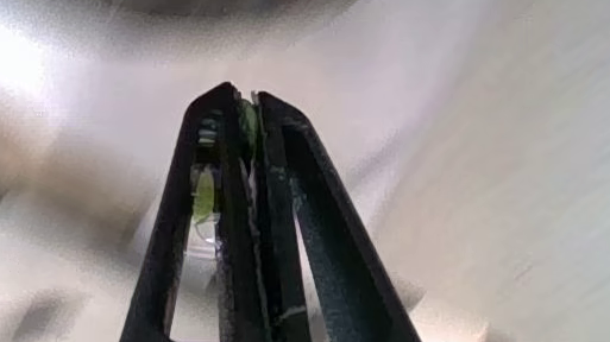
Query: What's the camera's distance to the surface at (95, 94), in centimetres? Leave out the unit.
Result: 45.4
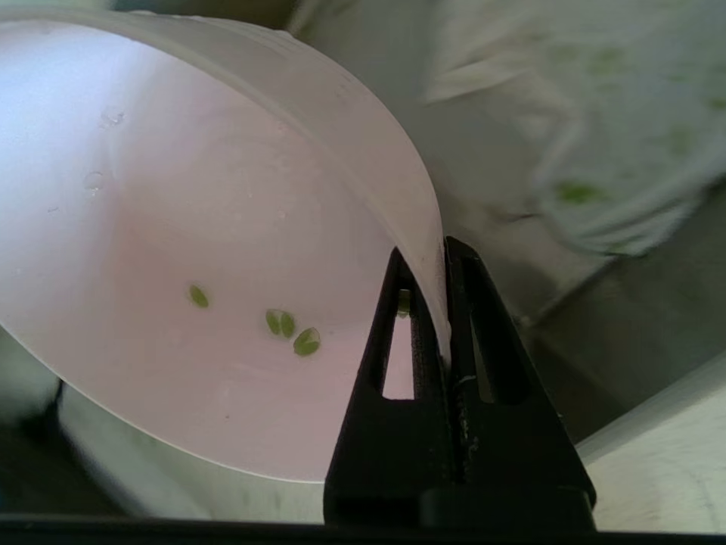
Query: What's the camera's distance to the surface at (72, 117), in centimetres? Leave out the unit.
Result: 12.8
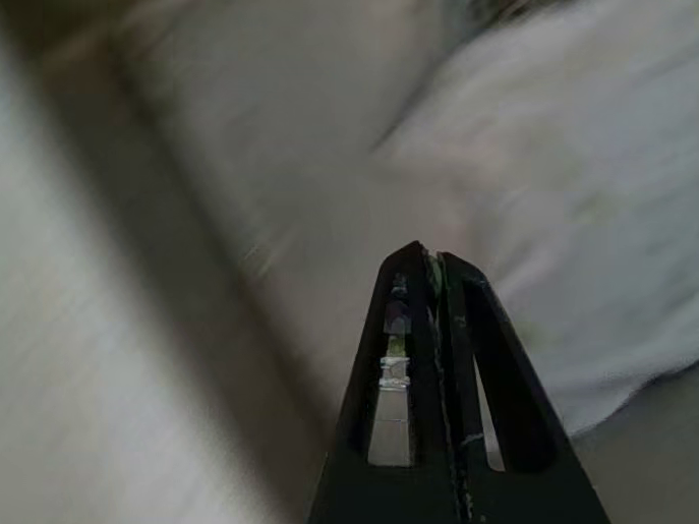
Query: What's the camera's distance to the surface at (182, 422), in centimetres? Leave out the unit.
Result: 27.3
